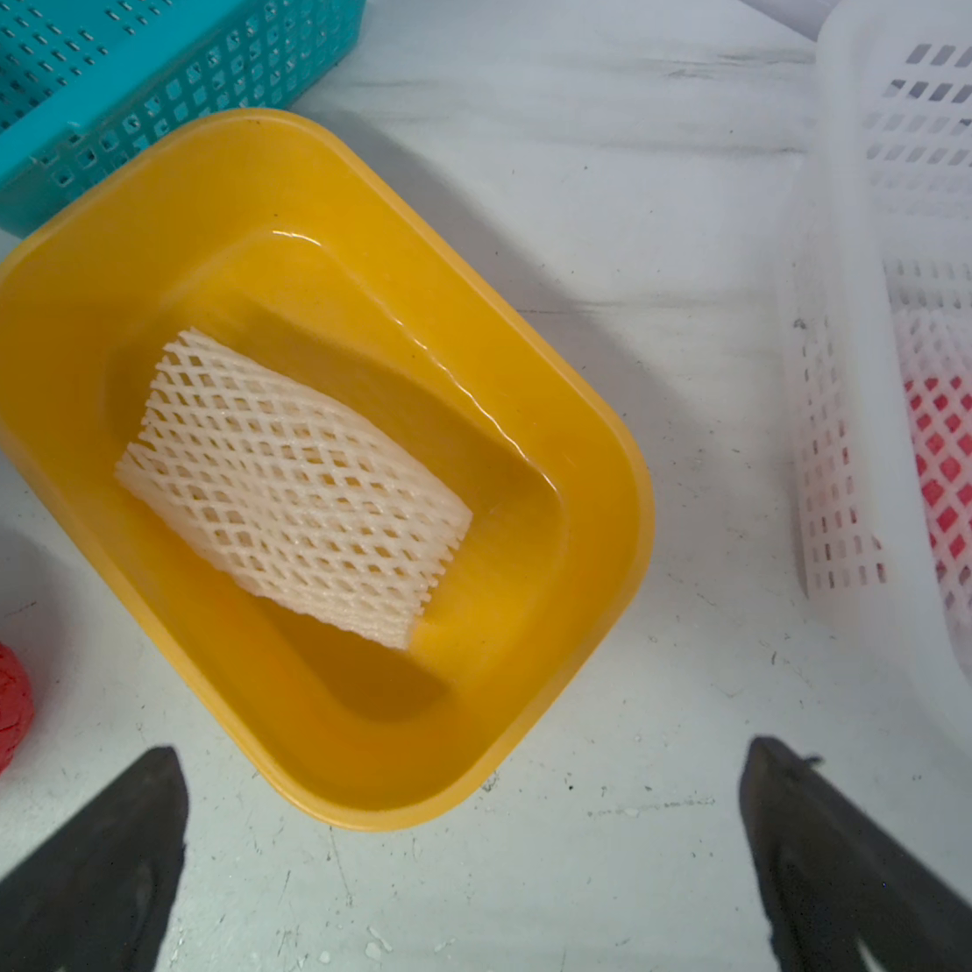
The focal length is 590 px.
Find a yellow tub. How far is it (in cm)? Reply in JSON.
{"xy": [591, 471], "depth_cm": 23.9}
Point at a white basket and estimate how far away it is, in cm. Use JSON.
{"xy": [847, 382], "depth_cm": 19.1}
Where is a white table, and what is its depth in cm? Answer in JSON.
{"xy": [627, 198], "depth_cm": 31.9}
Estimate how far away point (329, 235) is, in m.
0.28
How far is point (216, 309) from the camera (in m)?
0.28
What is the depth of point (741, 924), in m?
0.24
